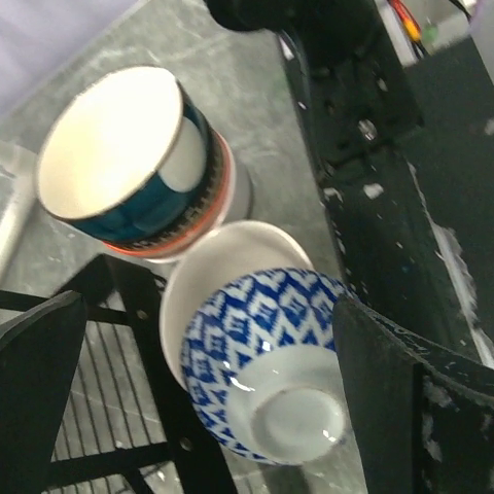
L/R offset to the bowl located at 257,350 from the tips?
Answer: 0.8 in right
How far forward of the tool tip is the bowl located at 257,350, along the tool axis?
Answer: roughly 0.6 in
